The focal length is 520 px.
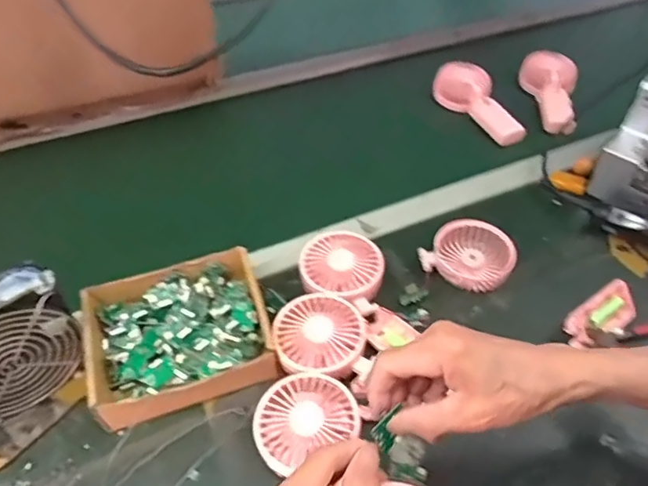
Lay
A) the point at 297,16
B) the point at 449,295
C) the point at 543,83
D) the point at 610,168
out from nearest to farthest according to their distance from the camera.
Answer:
the point at 449,295 < the point at 610,168 < the point at 543,83 < the point at 297,16

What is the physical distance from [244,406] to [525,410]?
0.886ft

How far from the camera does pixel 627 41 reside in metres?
1.075

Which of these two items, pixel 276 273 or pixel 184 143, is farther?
pixel 184 143

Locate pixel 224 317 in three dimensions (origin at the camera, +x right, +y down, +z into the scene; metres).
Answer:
(-0.100, 0.075, 0.538)

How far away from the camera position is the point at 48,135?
77.7 cm

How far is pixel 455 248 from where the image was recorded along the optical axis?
0.602 m

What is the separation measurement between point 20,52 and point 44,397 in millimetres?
511

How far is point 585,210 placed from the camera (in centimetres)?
62.7

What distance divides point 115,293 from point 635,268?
1.900ft

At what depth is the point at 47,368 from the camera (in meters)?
0.493

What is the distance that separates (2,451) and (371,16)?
1.197m

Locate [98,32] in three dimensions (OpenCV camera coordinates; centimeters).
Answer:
(-33.4, -31.3, 80.6)

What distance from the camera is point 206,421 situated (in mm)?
490

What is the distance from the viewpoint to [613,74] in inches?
46.13

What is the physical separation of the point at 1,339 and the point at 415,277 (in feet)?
1.268

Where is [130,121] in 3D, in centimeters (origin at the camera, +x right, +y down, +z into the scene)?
(-29.6, -18.6, 83.1)

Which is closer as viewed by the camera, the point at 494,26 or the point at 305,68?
the point at 305,68

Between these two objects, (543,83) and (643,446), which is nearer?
(643,446)

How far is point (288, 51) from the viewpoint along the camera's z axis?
53.01 inches

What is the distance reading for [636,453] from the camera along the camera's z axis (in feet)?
1.505

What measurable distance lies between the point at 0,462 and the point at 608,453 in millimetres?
535

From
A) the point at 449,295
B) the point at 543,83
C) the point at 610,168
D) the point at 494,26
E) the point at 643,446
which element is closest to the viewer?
the point at 643,446
